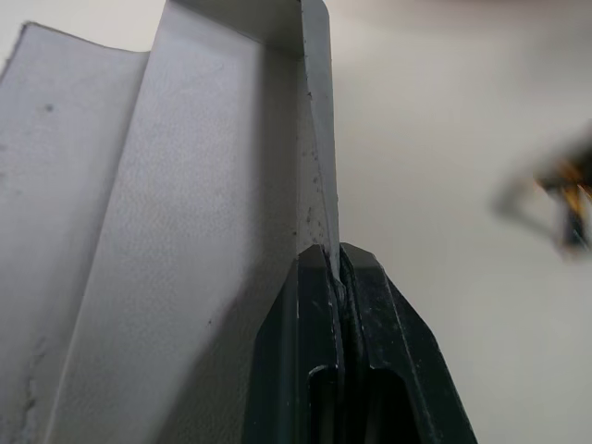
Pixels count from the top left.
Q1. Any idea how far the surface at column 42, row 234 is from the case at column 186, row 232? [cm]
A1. The distance is about 3.6 cm.

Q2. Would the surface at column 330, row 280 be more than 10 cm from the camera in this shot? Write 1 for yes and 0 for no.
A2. 0

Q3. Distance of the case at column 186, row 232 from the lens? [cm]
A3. The camera is 9.9 cm from the case at column 186, row 232.

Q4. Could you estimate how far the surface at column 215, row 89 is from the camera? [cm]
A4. 12.8 cm from the camera.

